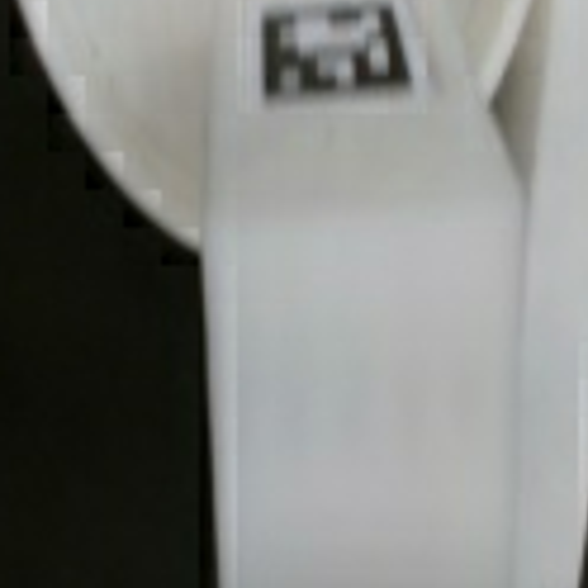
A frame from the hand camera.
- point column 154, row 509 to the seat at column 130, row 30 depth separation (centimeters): 3.1
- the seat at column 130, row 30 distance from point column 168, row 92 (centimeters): 1.0
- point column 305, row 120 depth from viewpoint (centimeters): 9.1
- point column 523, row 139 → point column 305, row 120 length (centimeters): 7.2
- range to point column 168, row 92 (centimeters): 15.3
